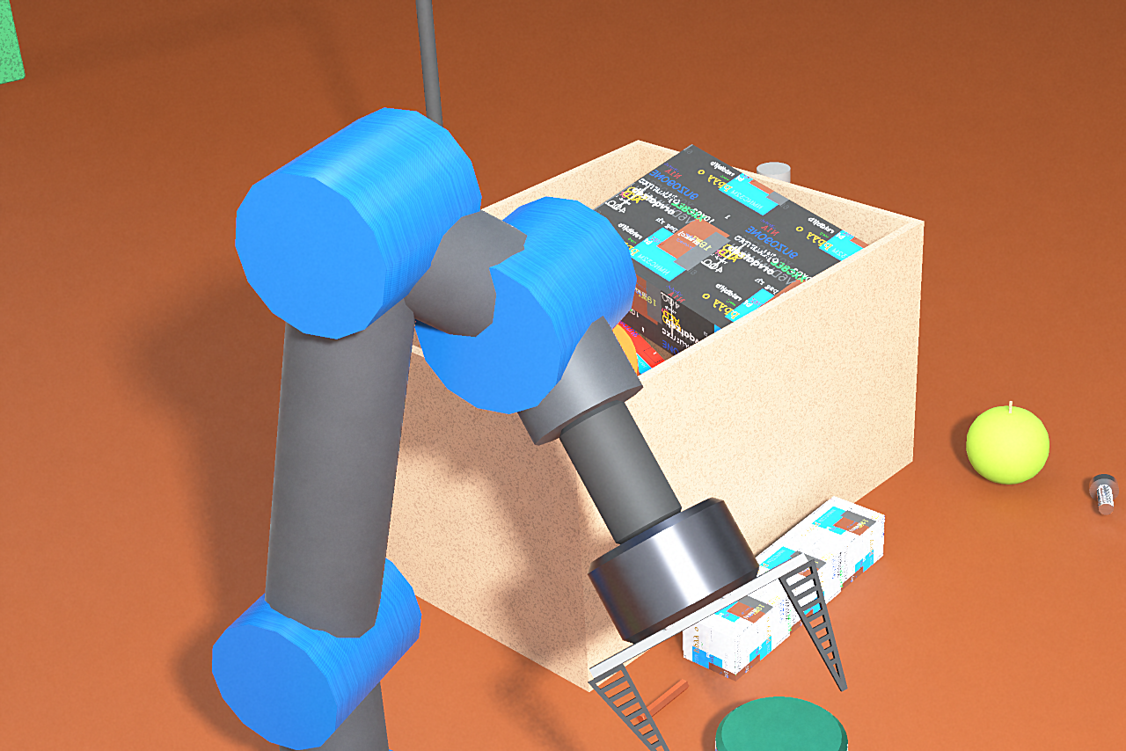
- depth separation point <636, 646> to point <822, 466>: 46 cm.
- depth separation point <617, 635> to point <274, 133>: 103 cm.
- depth separation point <816, 371> to point <403, 106>: 100 cm.
- depth separation point <421, 327> to the bolt @ <1104, 492>: 47 cm.
- the box @ <769, 610> observed depth: 125 cm.
